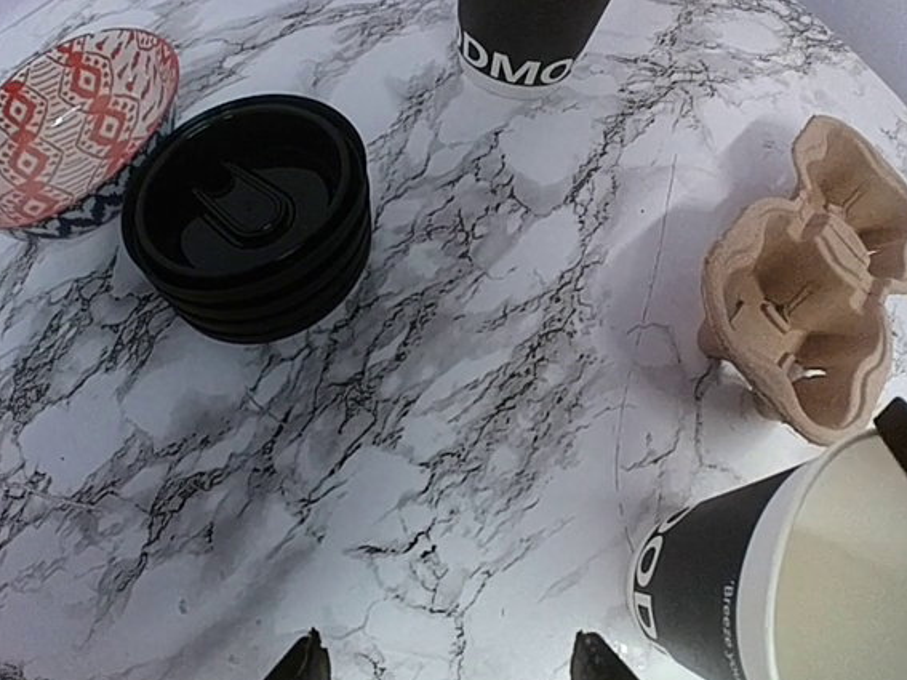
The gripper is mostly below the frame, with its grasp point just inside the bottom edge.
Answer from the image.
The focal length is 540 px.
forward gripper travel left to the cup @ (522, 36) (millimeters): 199
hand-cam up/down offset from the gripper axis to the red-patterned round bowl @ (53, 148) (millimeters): 109 up
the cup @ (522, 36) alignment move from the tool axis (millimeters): 34 to the right, 144 up
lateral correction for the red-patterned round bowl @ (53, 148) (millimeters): 204 to the left
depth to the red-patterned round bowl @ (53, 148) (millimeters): 210
